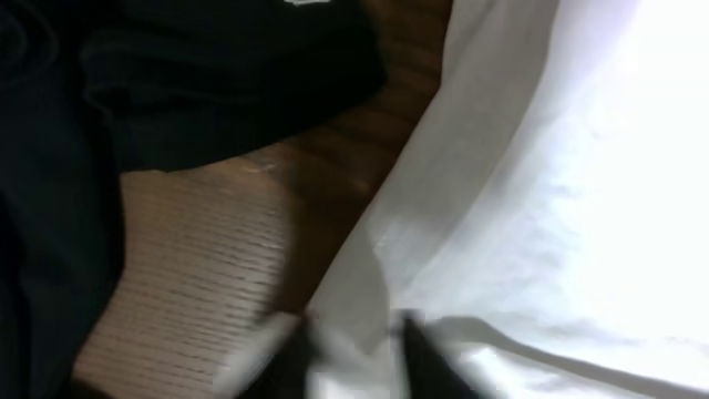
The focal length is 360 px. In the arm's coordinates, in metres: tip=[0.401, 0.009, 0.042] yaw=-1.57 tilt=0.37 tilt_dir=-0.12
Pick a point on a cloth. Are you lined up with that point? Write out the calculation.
Cloth: at (527, 234)
Going straight down, the gripper lands at: (348, 272)
Error right in the picture: about 0.073 m
Error up in the picture: about 0.017 m
Picture right, in the arm's axes = (cos(yaw), sin(yaw)) = (cos(-1.57), sin(-1.57)) = (0.001, -1.000)
Picture up, in the arm's axes = (-sin(yaw), cos(yaw)) = (1.000, 0.001)
Move = error right * picture right + error up * picture up = 0.073 * (0.001, -1.000) + 0.017 * (1.000, 0.001) = (0.017, -0.073) m
Goal = tip + move = (0.401, 0.009) + (0.017, -0.073) = (0.418, -0.064) m
Distance to move = sqrt(0.017^2 + (-0.073)^2) = 0.075 m
Lined up (within 0.02 m)? 0.075 >= 0.02, so no
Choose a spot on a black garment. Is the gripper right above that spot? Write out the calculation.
Black garment: at (163, 84)
Going straight down, the gripper lands at: (348, 272)
Error right in the picture: about -0.064 m
Error up in the picture: about 0.070 m
Picture right, in the arm's axes = (cos(yaw), sin(yaw)) = (cos(-1.57), sin(-1.57)) = (0.001, -1.000)
Picture up, in the arm's axes = (-sin(yaw), cos(yaw)) = (1.000, 0.001)
Move = error right * picture right + error up * picture up = -0.064 * (0.001, -1.000) + 0.070 * (1.000, 0.001) = (0.070, 0.064) m
Goal = tip + move = (0.401, 0.009) + (0.070, 0.064) = (0.471, 0.073) m
Distance to move = sqrt(0.070^2 + 0.064^2) = 0.095 m
Lined up (within 0.02 m)? 0.095 >= 0.02, so no
